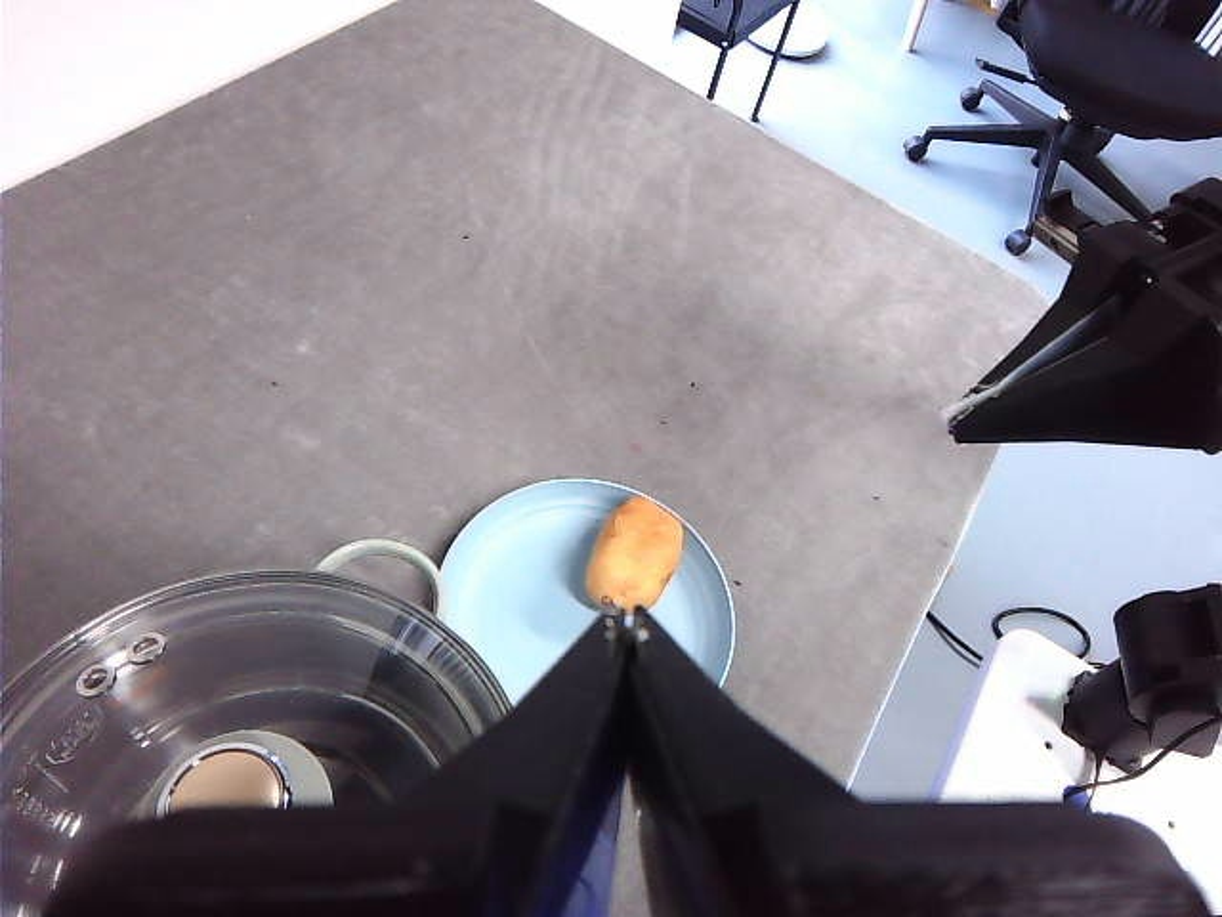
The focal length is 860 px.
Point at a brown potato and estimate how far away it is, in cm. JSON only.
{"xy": [638, 549], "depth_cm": 58.8}
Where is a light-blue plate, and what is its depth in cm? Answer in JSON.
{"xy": [516, 562], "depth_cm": 59.7}
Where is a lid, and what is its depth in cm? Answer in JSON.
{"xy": [243, 688], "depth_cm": 44.1}
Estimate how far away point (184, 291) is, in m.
0.669
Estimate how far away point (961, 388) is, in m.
0.776
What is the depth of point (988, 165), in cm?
245.8
